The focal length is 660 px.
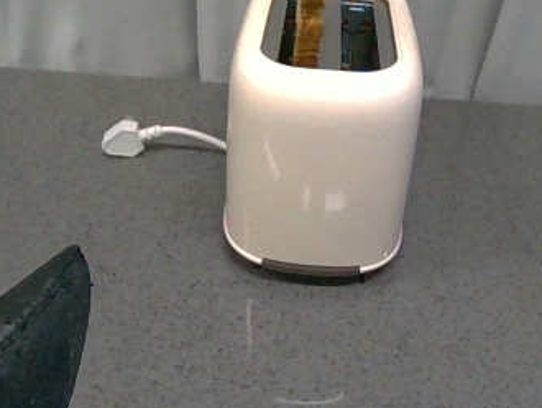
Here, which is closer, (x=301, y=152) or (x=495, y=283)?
(x=301, y=152)

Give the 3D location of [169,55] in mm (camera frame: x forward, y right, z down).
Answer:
(728, -113, -167)

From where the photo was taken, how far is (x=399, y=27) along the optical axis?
0.464 metres

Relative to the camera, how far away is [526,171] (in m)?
0.613

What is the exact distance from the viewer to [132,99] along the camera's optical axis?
2.278 ft

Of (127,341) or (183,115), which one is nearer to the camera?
(127,341)

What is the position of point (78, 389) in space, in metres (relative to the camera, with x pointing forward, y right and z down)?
(0.416, -0.118, 0.112)

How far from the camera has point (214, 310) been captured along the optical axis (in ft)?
1.535

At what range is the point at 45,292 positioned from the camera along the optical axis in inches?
3.45

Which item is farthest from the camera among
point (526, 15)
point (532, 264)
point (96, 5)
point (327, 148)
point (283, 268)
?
point (96, 5)

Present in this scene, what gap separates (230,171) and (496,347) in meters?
0.218

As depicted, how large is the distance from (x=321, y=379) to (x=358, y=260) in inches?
3.58

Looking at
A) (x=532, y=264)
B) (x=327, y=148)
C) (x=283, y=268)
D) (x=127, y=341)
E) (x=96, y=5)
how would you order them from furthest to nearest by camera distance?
(x=96, y=5) → (x=532, y=264) → (x=283, y=268) → (x=127, y=341) → (x=327, y=148)

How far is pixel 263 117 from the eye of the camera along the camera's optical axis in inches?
16.12

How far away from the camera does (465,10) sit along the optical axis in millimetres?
658

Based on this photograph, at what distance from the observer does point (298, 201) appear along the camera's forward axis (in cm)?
44.0

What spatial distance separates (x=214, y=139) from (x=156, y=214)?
0.103 meters

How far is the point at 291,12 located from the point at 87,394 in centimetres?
30.6

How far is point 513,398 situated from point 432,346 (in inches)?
2.36

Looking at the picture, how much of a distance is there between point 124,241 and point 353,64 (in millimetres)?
227

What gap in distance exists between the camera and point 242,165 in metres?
0.441

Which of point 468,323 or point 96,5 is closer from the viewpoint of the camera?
point 468,323

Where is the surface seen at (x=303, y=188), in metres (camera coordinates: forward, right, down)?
(0.434, 0.021, -0.011)
